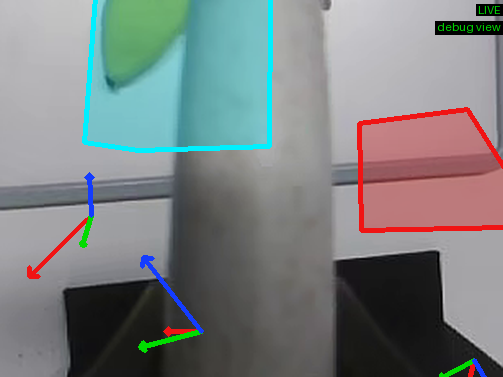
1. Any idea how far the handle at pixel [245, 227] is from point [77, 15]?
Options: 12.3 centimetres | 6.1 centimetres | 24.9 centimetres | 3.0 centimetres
24.9 centimetres
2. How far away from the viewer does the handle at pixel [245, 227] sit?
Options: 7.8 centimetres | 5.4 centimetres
7.8 centimetres
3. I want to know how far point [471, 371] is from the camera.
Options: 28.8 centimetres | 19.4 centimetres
28.8 centimetres
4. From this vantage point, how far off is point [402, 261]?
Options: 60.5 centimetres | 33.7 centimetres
33.7 centimetres
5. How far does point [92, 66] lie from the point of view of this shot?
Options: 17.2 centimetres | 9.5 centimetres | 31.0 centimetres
31.0 centimetres
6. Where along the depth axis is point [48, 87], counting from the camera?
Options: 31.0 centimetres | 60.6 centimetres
31.0 centimetres
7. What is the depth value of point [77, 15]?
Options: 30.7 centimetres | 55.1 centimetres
30.7 centimetres
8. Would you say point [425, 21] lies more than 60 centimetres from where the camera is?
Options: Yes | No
No
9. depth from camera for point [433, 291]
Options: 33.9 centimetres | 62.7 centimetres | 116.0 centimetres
33.9 centimetres
